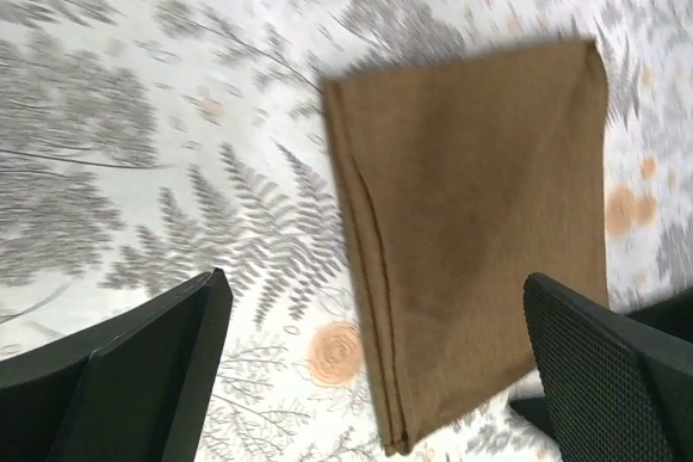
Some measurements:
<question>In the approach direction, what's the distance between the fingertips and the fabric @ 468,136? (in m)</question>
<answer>About 0.171 m.</answer>
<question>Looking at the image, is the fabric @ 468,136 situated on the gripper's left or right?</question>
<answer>Right.</answer>
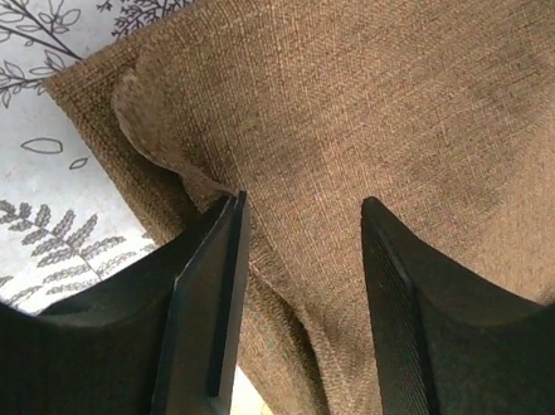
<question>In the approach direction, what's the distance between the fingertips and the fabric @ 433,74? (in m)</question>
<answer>About 0.043 m.</answer>
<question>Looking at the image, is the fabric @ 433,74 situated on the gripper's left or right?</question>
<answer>Right.</answer>
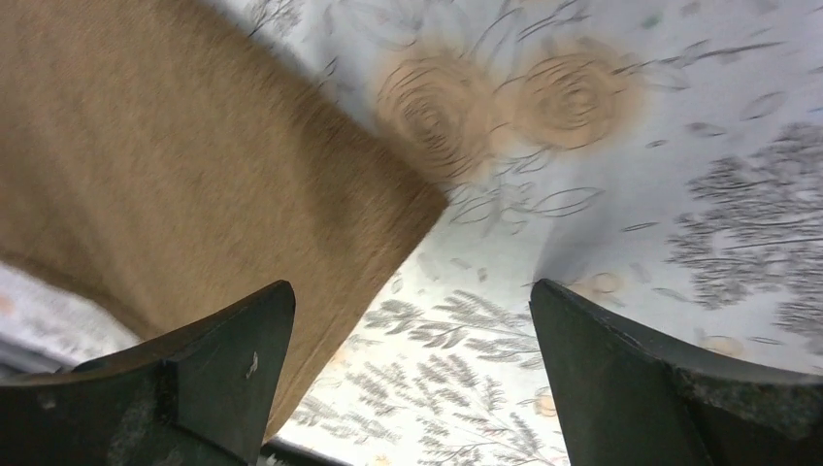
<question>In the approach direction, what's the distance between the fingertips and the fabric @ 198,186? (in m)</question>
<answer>About 0.061 m.</answer>
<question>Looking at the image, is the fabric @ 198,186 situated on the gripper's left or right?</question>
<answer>Left.</answer>
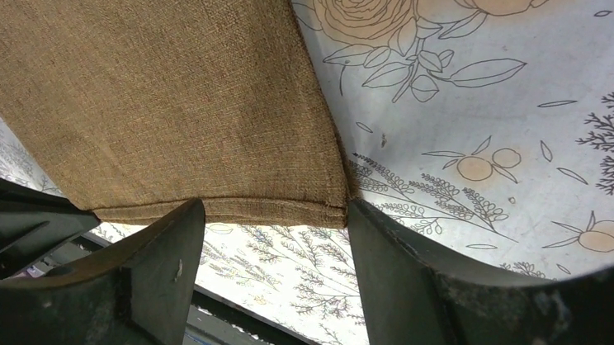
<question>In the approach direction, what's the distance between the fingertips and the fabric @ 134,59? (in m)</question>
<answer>About 0.071 m.</answer>
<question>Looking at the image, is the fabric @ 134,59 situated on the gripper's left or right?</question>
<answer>Left.</answer>
